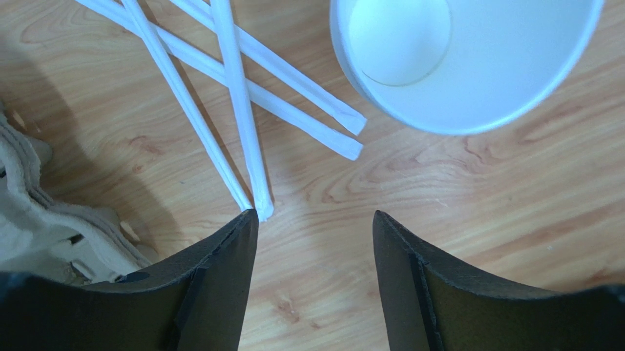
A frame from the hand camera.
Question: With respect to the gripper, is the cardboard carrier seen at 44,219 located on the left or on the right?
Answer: left

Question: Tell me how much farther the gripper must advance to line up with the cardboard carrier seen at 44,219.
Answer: roughly 2 centimetres

